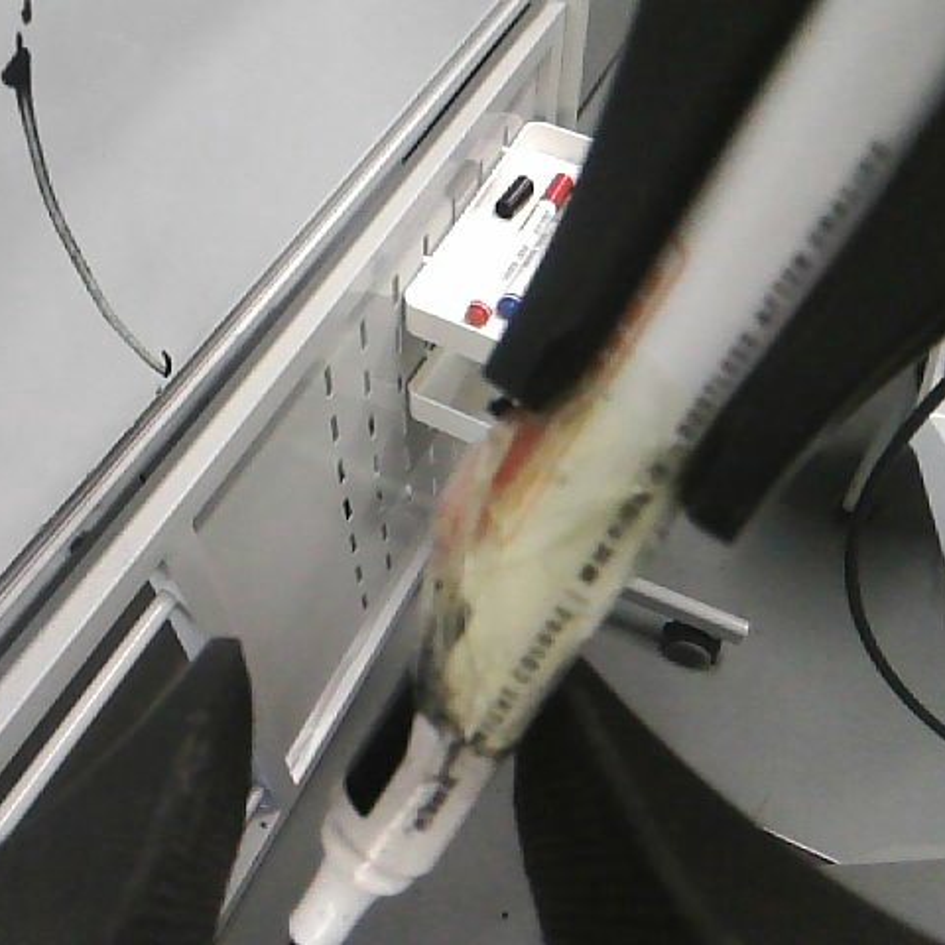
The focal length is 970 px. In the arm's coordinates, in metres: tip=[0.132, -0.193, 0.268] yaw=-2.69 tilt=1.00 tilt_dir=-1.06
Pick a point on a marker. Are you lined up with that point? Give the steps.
Marker: at (386, 825)
Going straight down, the gripper lands at: (383, 709)
Offset right in the picture ≈ 0.001 m
Offset up in the picture ≈ -0.013 m
Picture right, in the arm's axes = (cos(yaw), sin(yaw)) = (cos(-2.69), sin(-2.69)) = (-0.900, -0.436)
Picture up, in the arm's axes = (-sin(yaw), cos(yaw)) = (0.436, -0.900)
Move = offset right * picture right + offset up * picture up = 0.001 * (-0.900, -0.436) + (-0.013) * (0.436, -0.900) = (-0.007, 0.011) m
Target = tip + move = (0.132, -0.193) + (-0.007, 0.011) = (0.125, -0.182) m
Distance to move = sqrt((-0.007)^2 + 0.011^2) = 0.013 m
Lined up (within 0.02 m)? 0.013 < 0.02, so yes
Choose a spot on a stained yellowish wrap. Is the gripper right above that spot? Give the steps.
Stained yellowish wrap: at (562, 554)
Going straight down, the gripper lands at: (383, 709)
Offset right in the picture ≈ 0.019 m
Offset up in the picture ≈ 0.005 m
Picture right, in the arm's axes = (cos(yaw), sin(yaw)) = (cos(-2.69), sin(-2.69)) = (-0.900, -0.436)
Picture up, in the arm's axes = (-sin(yaw), cos(yaw)) = (0.436, -0.900)
Move = offset right * picture right + offset up * picture up = 0.019 * (-0.900, -0.436) + 0.005 * (0.436, -0.900) = (-0.015, -0.013) m
Target = tip + move = (0.132, -0.193) + (-0.015, -0.013) = (0.117, -0.206) m
Distance to move = sqrt((-0.015)^2 + (-0.013)^2) = 0.01985 m
Lined up (within 0.02 m)? 0.01985 < 0.02, so yes
